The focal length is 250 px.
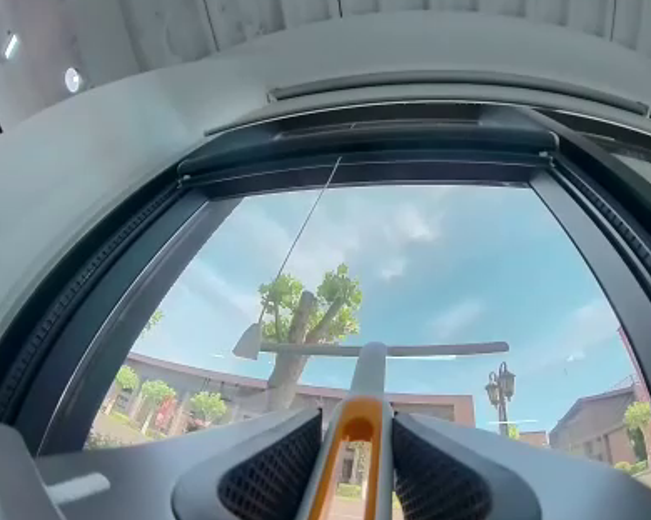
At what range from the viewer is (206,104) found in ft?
2.347

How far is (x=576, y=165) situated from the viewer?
0.293 meters

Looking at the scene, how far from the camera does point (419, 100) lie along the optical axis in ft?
1.669

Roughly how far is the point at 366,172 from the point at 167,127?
544 mm

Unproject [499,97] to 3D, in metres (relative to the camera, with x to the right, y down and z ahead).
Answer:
(0.381, -0.388, 0.450)

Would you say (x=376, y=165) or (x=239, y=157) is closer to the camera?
(x=376, y=165)

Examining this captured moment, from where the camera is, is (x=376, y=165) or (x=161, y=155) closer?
(x=376, y=165)

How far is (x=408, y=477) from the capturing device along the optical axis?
0.226ft

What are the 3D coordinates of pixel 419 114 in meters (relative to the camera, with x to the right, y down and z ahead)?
(0.373, -0.619, 0.941)

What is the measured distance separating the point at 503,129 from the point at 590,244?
0.267 metres

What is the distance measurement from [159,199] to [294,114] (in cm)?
37.3

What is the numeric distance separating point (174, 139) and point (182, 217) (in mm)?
241

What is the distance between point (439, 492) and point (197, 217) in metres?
0.683

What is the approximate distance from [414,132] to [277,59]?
0.972 meters

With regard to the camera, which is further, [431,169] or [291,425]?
[431,169]

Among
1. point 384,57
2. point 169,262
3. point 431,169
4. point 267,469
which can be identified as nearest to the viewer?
point 267,469

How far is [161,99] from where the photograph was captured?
559mm

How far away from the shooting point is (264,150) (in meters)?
0.512

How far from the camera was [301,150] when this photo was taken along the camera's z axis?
0.487 metres

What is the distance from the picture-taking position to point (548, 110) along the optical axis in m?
0.420

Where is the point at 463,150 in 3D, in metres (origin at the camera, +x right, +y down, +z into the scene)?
(0.241, -0.204, 0.399)

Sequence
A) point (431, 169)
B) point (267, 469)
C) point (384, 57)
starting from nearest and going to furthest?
point (267, 469), point (431, 169), point (384, 57)

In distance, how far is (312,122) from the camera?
3.522ft
